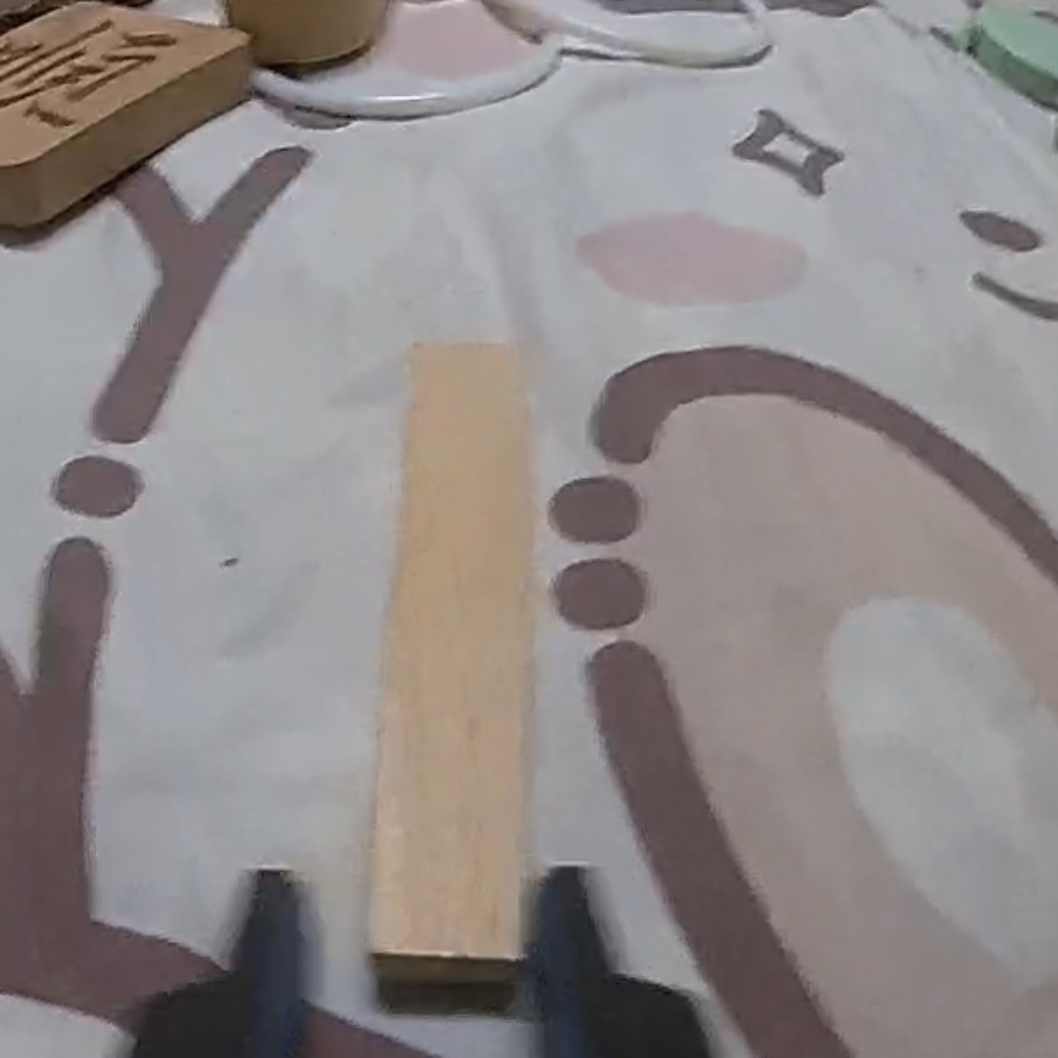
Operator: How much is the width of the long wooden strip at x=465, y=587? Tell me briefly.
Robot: The long wooden strip at x=465, y=587: about 1.8 centimetres.
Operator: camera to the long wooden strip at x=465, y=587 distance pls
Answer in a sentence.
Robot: The camera is 14.2 centimetres from the long wooden strip at x=465, y=587.
